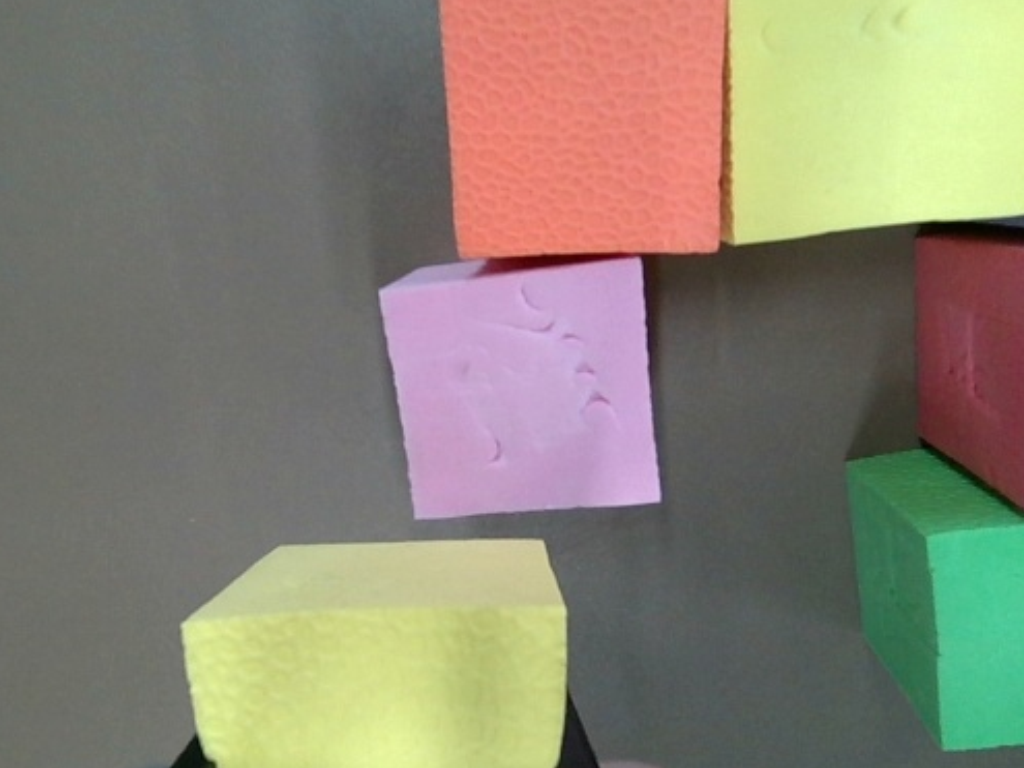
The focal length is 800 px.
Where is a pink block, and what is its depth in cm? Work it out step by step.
Position in the image: (522, 386)
Edge pixels: (397, 395), (649, 375)
Apparent span = sqrt((649 - 397)^2 + (395 - 375)^2) = 253 px
Real span ≈ 6.1 cm
Depth = focal length * real span / apparent span = 800 * 6.1 / 253 = 19.3 cm
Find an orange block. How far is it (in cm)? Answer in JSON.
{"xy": [580, 110], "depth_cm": 17.5}
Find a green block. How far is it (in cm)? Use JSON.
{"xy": [983, 601], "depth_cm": 19.2}
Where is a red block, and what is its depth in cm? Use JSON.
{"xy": [1014, 371], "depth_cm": 18.2}
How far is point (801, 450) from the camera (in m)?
0.250
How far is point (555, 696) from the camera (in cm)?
12.1
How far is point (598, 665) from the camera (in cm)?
28.1
